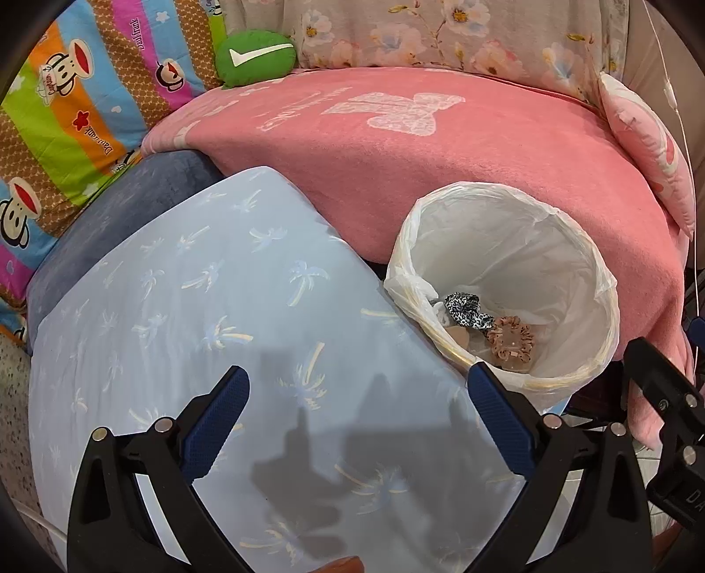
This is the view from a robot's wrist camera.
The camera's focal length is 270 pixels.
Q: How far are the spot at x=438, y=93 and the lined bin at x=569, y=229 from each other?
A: I get 432 millimetres.
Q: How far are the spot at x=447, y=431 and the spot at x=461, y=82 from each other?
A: I get 786 millimetres.
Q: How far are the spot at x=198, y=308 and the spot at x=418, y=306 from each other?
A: I get 208 millimetres.
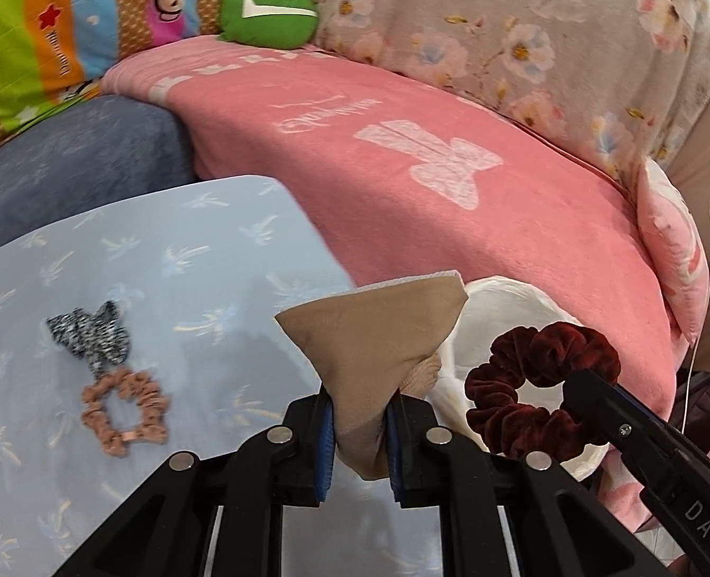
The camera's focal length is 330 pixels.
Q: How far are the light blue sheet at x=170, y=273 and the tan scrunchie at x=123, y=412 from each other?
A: I get 143 millimetres.
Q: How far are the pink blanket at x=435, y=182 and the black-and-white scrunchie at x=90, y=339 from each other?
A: I get 431 millimetres.
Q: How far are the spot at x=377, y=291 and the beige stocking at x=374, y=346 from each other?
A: I get 18 millimetres.
